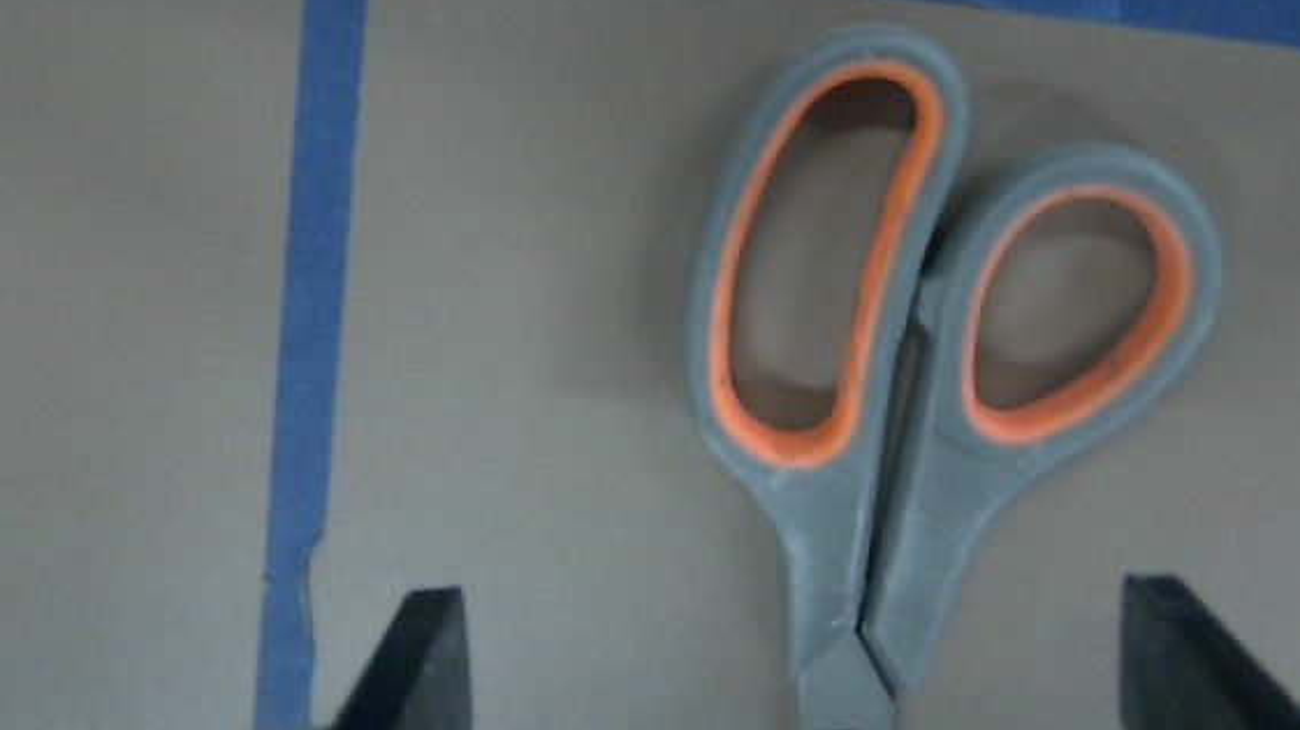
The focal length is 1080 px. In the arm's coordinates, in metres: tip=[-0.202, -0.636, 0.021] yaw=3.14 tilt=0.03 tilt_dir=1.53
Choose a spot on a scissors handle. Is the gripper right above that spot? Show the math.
Scissors handle: pixel (812, 478)
Spot straight below the gripper: (781, 565)
Offset right in the image ≈ 0.005 m
Offset up in the image ≈ 0.016 m
Image right, in the arm's axes = (cos(yaw), sin(yaw)) = (cos(3.14), sin(3.14)) = (-1.000, 0.002)
Image up, in the arm's axes = (-sin(yaw), cos(yaw)) = (-0.002, -1.000)
Move = offset right × image right + offset up × image up = 0.005 × (-1.000, 0.002) + 0.016 × (-0.002, -1.000) = (-0.005, -0.016) m
New position = tip + move = (-0.202, -0.636) + (-0.005, -0.016) = (-0.207, -0.652) m
Distance to move = √((-0.005)² + (-0.016)²) = 0.017 m
Lined up (within 0.02 m)? 0.017 < 0.02, so yes
